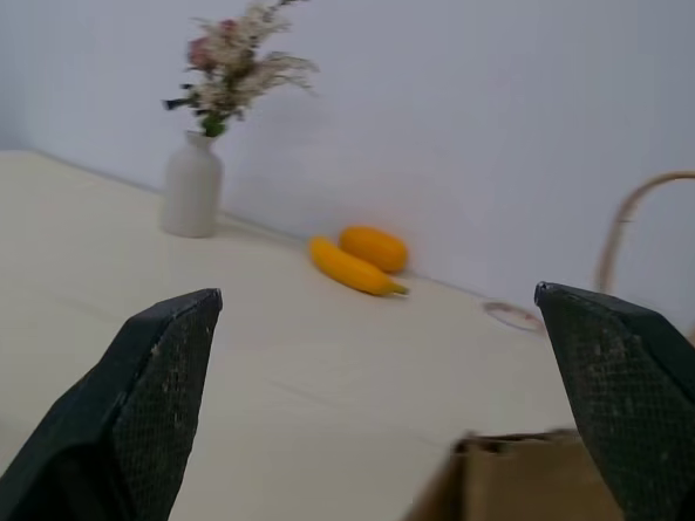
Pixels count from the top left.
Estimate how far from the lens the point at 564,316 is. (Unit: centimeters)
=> 9.4 cm
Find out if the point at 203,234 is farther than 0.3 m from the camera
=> Yes
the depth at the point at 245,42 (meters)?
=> 0.540 m
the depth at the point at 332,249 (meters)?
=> 0.643 m
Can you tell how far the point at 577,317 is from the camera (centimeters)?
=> 8.9 cm
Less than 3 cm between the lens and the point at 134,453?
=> No
